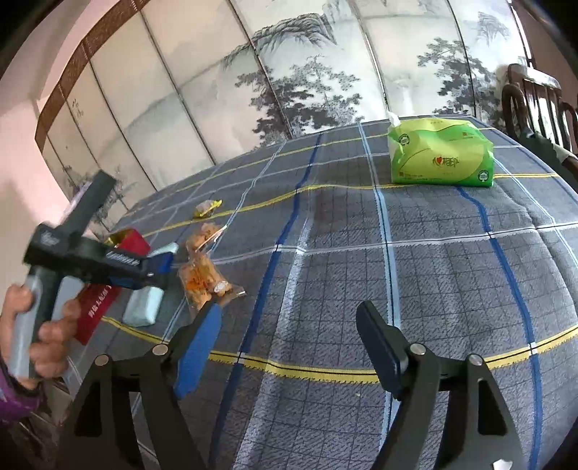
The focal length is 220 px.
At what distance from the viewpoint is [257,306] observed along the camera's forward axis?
0.177 meters

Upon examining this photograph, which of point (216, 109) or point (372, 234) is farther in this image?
point (216, 109)

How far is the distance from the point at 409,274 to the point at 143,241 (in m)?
0.417

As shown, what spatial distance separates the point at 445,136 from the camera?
18.2 centimetres

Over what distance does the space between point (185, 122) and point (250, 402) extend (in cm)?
130.5

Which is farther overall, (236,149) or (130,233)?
(236,149)

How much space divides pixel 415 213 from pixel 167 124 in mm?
1330

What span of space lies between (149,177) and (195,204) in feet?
3.787

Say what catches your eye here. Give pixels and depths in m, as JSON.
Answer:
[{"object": "green tissue pack", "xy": [440, 155], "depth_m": 0.185}, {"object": "painted folding screen", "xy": [289, 82], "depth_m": 0.797}, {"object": "blue packet", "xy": [148, 300], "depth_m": 0.216}]

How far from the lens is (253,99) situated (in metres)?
0.874

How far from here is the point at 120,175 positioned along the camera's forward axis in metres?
1.247

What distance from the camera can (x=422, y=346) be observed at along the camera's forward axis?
0.068 metres

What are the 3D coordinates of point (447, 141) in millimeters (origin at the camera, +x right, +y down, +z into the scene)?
(177, -116, 181)

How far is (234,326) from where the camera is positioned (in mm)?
170

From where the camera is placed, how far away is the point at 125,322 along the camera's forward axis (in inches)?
8.77

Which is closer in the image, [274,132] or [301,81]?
[301,81]

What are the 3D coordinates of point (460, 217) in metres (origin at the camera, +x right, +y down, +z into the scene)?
(0.165, -0.027, 0.165)

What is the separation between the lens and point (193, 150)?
3.694ft
